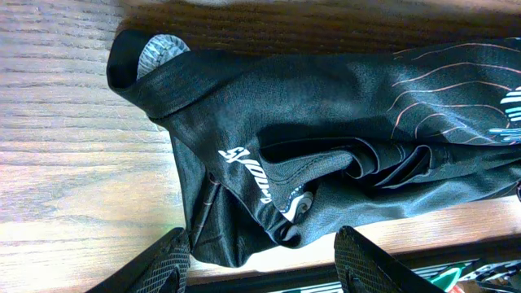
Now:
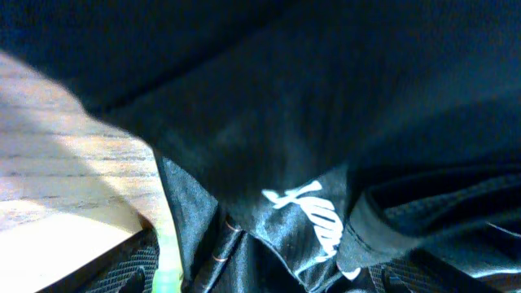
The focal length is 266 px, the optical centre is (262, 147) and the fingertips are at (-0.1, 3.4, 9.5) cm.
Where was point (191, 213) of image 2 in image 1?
[190, 176]
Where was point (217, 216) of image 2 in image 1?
[205, 179]
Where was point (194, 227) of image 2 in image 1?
[192, 187]
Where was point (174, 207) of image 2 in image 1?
[181, 169]
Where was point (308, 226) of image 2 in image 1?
[251, 178]
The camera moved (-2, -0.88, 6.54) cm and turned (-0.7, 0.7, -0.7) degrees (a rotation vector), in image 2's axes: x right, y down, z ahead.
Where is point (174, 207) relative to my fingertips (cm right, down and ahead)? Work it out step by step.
Match in image 1: (181, 169)
Lens distortion: small
With the camera's turn undone = (181, 169) rotated by (0.7, -0.7, 0.7) degrees = (177, 165)
Shift in y = 165 - 207 = -42 px
Pixels from centre = 165 - 147 = 18 px
Depth = (focal length * move down - pixels from centre * move ahead) / shift = (266 * (-0.88) - 18 * 6.54) / (-42) = (-234.08 - 117.72) / (-42) = -351.8 / (-42) = 8.4 cm
Right of the camera = (x - centre x) * depth / focal length = (174 - 262) * 8.4 / 266 = -2.8 cm
Down from the camera = (y - centre y) * depth / focal length = (207 - 147) * 8.4 / 266 = 1.9 cm
Offset = (right, down, depth) - fingertips = (-2.8, 1.9, 8.4) - (-0.1, 3.4, 9.5) = (-2.7, -1.5, -1.1) cm
Is that point where the fingertips would close? maybe
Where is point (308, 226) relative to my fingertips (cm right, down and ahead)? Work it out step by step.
Match in image 1: (251, 178)
Lens distortion: small
With the camera's turn undone = (251, 178) rotated by (0.7, -0.7, 0.7) degrees = (247, 175)
Shift in x = 247 - 308 = -61 px
Pixels from centre = 247 - 262 = -15 px
Depth = (focal length * move right - pixels from centre * move ahead) / shift = (266 * (-2) - (-15) * 6.54) / (-61) = (-532 - (-98.1)) / (-61) = -433.9 / (-61) = 7.1 cm
Right of the camera = (x - centre x) * depth / focal length = (308 - 262) * 7.1 / 266 = 1.2 cm
Down from the camera = (y - centre y) * depth / focal length = (226 - 147) * 7.1 / 266 = 2.1 cm
Offset = (right, down, depth) - fingertips = (1.2, 2.1, 7.1) - (-0.1, 3.4, 9.5) = (1.3, -1.3, -2.4) cm
Is that point where the fingertips would close? no
